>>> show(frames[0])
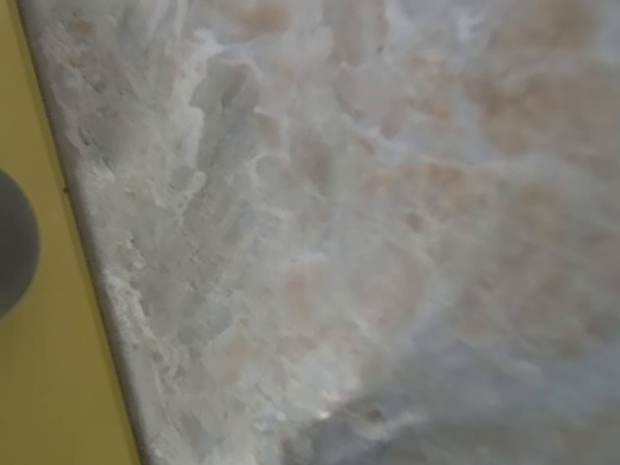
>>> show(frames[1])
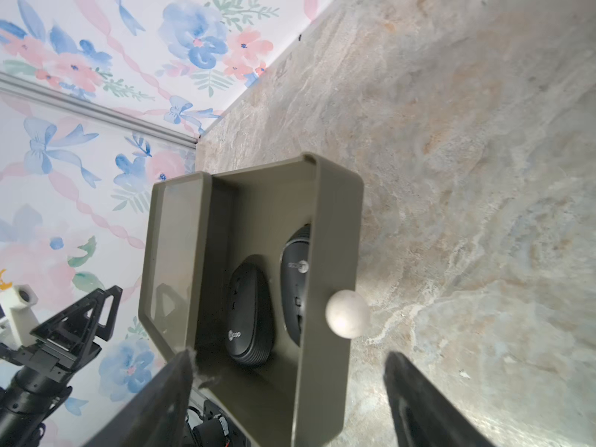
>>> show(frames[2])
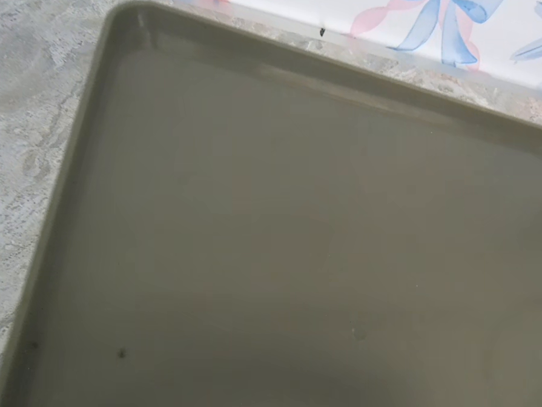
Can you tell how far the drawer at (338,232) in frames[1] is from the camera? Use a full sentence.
Looking through the camera, the drawer at (338,232) in frames[1] is about 7.0 in away.
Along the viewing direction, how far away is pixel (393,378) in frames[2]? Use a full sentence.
The distance between the lens and pixel (393,378) in frames[2] is 4.6 in.
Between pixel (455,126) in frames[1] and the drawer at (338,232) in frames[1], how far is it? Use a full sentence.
The segment joining the drawer at (338,232) in frames[1] and pixel (455,126) in frames[1] has a length of 8.3 in.
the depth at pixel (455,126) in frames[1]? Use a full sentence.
From where the picture was taken, pixel (455,126) in frames[1] is about 11.1 in away.
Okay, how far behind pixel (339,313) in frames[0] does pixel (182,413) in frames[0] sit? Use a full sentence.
The distance from the camera to pixel (182,413) in frames[0] exceeds that to pixel (339,313) in frames[0] by 0.9 in.
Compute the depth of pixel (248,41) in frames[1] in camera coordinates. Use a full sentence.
The distance from the camera to pixel (248,41) in frames[1] is 20.9 in.
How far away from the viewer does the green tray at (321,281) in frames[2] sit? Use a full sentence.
From the lens, the green tray at (321,281) in frames[2] is about 5.0 in away.
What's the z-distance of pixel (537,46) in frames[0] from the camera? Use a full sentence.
Seen from the camera, pixel (537,46) in frames[0] lies at a depth of 2.6 in.
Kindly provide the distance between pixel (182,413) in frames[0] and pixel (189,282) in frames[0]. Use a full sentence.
The actual distance between pixel (182,413) in frames[0] and pixel (189,282) in frames[0] is close to 1.2 in.
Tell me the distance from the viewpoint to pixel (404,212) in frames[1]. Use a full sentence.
Along the camera's viewing axis, pixel (404,212) in frames[1] is 12.4 in out.
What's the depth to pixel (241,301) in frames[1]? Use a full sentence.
From the lens, pixel (241,301) in frames[1] is about 10.3 in away.
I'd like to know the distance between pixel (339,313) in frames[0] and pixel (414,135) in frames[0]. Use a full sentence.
The direct distance between pixel (339,313) in frames[0] and pixel (414,135) in frames[0] works out to 1.2 in.
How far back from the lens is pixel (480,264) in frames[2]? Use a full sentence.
Seen from the camera, pixel (480,264) in frames[2] lies at a depth of 5.5 in.
